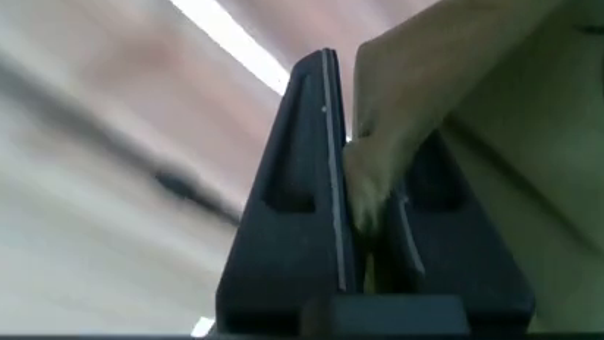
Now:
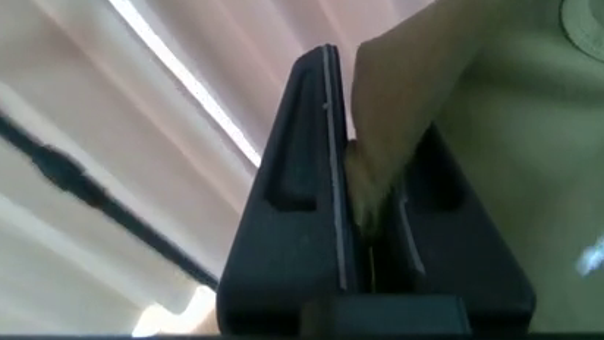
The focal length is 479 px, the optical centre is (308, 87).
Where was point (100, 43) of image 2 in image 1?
[189, 46]
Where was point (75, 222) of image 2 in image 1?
[183, 217]
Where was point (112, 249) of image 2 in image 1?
[218, 240]
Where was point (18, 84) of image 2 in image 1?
[119, 95]
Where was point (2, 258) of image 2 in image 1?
[122, 255]
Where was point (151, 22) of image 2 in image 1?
[236, 20]
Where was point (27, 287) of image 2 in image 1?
[146, 280]
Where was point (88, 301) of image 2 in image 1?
[201, 288]
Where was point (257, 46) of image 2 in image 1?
[341, 29]
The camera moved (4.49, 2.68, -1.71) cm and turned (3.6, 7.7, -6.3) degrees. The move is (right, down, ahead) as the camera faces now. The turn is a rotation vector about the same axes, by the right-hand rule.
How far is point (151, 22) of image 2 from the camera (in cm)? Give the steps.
Same point in image 1: (236, 20)
Lens distortion: small
With the camera's turn undone = (236, 20) rotated by (-3.6, -7.7, 6.3) degrees = (176, 38)
Parallax in x = 176 − 151 = 25 px
Pixels from centre = 176 − 308 = -132 px
Depth = (focal length × move right − pixels from centre × move ahead) ÷ parallax = (479 × 4.49 − (-132) × (-1.71)) ÷ 25 = (2150.71 − 225.72) ÷ 25 = 1924.99 ÷ 25 = 77.0 cm
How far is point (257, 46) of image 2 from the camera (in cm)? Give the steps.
Same point in image 1: (341, 29)
Lens distortion: small
With the camera's turn undone = (341, 29) rotated by (-3.6, -7.7, 6.3) degrees = (281, 60)
Parallax in x = 281 − 257 = 24 px
Pixels from centre = 281 − 308 = -27 px
Depth = (focal length × move right − pixels from centre × move ahead) ÷ parallax = (479 × 4.49 − (-27) × (-1.71)) ÷ 24 = (2150.71 − 46.17) ÷ 24 = 2104.54 ÷ 24 = 87.7 cm
